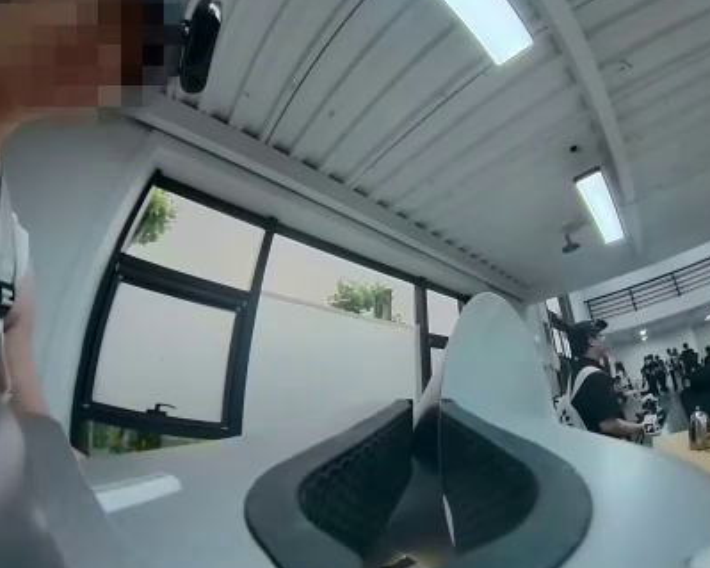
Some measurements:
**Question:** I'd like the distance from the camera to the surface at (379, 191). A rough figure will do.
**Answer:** 215 centimeters

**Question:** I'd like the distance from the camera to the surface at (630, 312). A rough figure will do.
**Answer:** 498 centimeters

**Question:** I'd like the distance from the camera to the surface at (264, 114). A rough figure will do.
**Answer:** 158 centimeters

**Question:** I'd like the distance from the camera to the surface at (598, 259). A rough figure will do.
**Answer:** 259 centimeters

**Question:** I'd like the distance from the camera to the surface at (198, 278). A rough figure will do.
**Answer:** 171 centimeters

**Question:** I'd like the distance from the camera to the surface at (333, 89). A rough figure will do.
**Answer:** 138 centimeters

